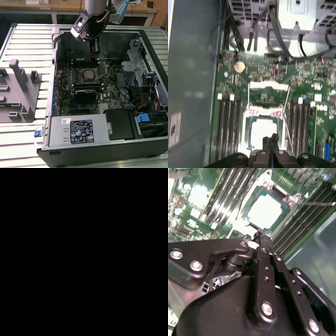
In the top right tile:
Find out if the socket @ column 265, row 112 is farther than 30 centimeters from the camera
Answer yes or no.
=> No.
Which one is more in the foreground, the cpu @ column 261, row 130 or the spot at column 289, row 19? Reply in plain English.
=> The spot at column 289, row 19.
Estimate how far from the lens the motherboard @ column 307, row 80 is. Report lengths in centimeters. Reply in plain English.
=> About 24.7 centimeters from the camera.
